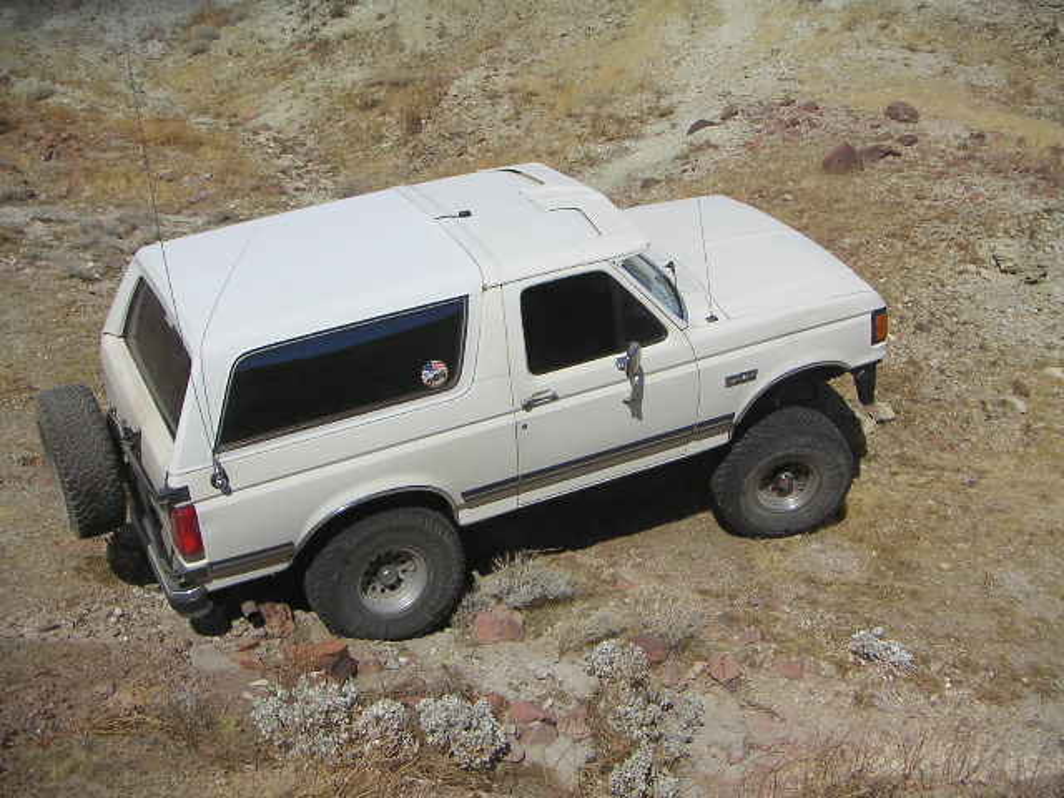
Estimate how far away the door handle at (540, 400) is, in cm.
738.4
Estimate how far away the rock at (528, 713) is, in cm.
702.0
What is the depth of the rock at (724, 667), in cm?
741.6
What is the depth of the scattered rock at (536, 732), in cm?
708.8
